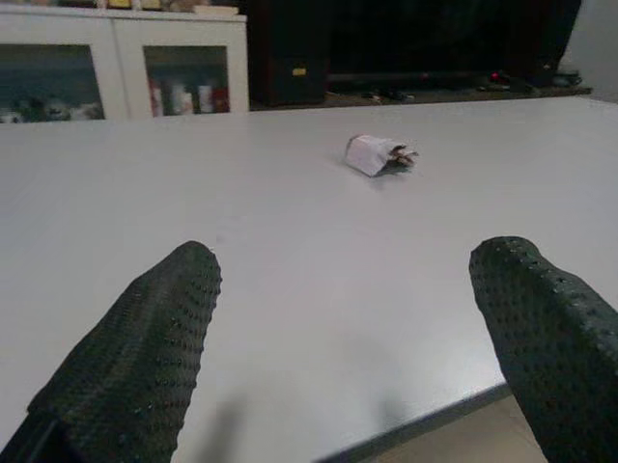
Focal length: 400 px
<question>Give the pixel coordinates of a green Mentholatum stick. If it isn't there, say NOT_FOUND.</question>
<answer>NOT_FOUND</answer>
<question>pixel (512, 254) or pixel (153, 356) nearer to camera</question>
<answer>pixel (153, 356)</answer>
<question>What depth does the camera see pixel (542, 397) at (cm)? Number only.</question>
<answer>7.3</answer>
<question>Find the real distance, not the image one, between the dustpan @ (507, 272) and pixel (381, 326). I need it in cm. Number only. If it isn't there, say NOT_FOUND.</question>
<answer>NOT_FOUND</answer>
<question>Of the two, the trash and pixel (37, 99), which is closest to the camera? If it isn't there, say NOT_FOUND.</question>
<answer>trash</answer>
